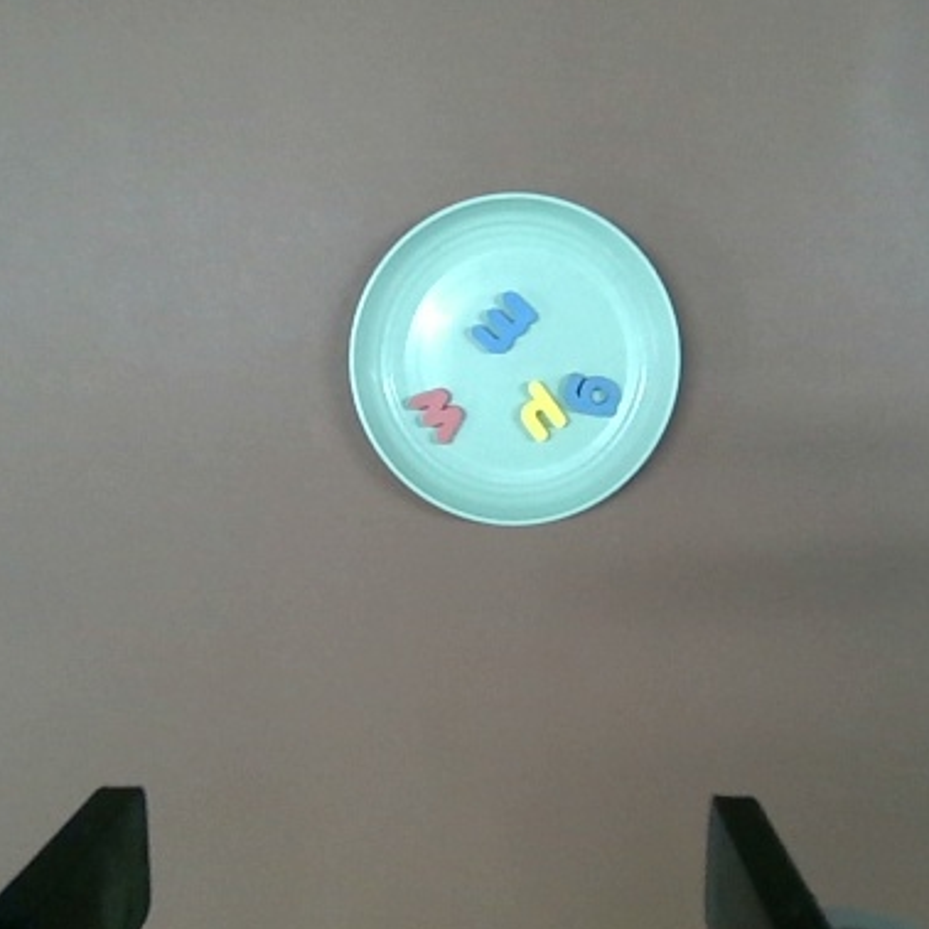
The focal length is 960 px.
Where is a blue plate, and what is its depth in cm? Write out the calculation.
Location: (517, 325)
Edge pixels: (398, 243), (631, 476)
Span in the image = sqrt((631 - 398)**2 + (476 - 243)**2) = 330 px
Real span ~ 19.9 cm
Distance = focal length * real span / span in the image = 960 * 19.9 / 330 = 57.9 cm
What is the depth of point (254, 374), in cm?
60.5
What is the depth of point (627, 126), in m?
0.58
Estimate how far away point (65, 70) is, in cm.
57.8
